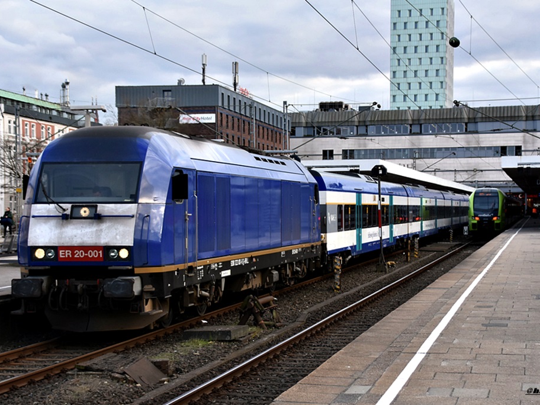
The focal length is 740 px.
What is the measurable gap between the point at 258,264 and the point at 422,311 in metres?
3.71

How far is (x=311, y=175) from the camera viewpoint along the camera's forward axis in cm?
2044

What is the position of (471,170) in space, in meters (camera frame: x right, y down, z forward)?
(20.70, -3.26, 75.63)

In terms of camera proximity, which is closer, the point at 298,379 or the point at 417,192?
the point at 298,379

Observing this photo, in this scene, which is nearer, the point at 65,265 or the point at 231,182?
the point at 65,265

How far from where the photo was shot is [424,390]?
7.47 m

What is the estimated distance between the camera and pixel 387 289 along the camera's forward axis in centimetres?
1931

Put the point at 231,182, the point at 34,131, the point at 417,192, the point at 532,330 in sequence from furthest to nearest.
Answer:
1. the point at 34,131
2. the point at 417,192
3. the point at 231,182
4. the point at 532,330

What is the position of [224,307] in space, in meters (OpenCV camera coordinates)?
(-0.97, 2.23, 15.65)

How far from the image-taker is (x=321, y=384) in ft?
26.8

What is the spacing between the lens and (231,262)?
14260mm

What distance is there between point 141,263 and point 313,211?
32.1 ft

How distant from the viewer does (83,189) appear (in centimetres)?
1143

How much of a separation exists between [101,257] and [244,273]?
466 cm

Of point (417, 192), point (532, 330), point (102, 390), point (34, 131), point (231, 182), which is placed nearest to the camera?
point (102, 390)

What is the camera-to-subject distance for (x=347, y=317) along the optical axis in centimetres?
1487

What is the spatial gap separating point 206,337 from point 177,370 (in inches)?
82.1

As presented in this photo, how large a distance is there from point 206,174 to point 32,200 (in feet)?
10.1

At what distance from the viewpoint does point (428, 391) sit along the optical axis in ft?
24.3

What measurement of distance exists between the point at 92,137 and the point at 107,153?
1.50ft

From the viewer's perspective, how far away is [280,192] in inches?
677

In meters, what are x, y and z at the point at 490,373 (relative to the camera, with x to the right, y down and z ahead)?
(2.48, 1.92, 8.25)

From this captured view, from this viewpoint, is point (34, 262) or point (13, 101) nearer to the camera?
point (34, 262)
